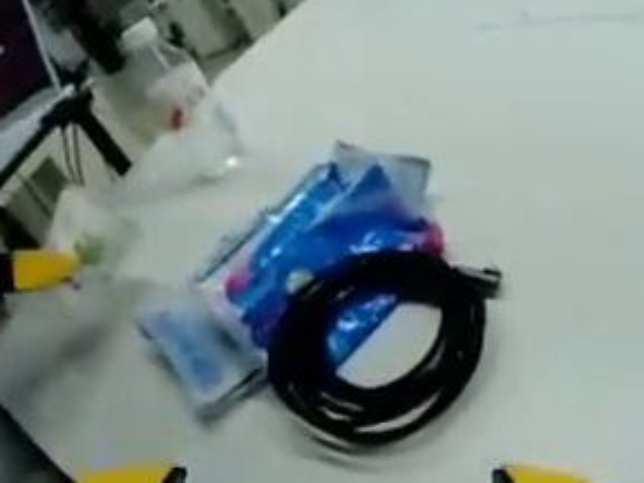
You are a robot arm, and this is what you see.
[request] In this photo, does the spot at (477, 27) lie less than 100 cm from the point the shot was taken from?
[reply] Yes.
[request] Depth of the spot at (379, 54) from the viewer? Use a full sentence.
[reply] Relative to the camera, the spot at (379, 54) sits at a depth of 54.9 cm.
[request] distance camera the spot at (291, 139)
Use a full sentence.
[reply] The camera is separated from the spot at (291, 139) by 47.4 cm.
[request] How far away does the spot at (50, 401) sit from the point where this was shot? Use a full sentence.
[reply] Seen from the camera, the spot at (50, 401) lies at a depth of 34.6 cm.
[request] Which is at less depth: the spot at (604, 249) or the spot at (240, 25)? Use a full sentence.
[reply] The nearer to the camera, of the spot at (604, 249) and the spot at (240, 25), is the spot at (604, 249).
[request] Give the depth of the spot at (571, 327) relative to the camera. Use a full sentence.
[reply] In camera coordinates, the spot at (571, 327) has a depth of 20.8 cm.
